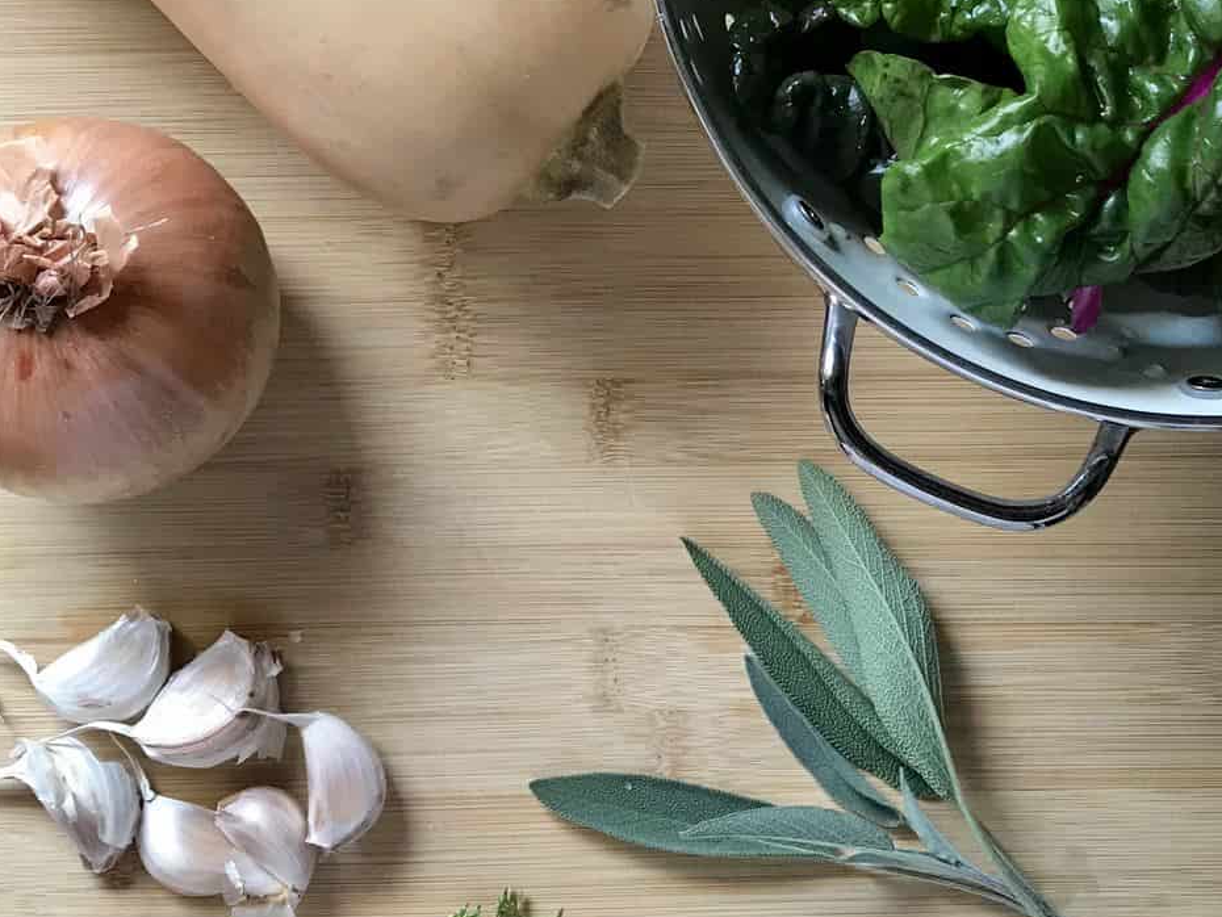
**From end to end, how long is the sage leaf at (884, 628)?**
3.4 inches

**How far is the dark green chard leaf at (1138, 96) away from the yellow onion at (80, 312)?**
9.2 inches

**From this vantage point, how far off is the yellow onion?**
22.8 inches

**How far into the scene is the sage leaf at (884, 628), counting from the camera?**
24.5 inches

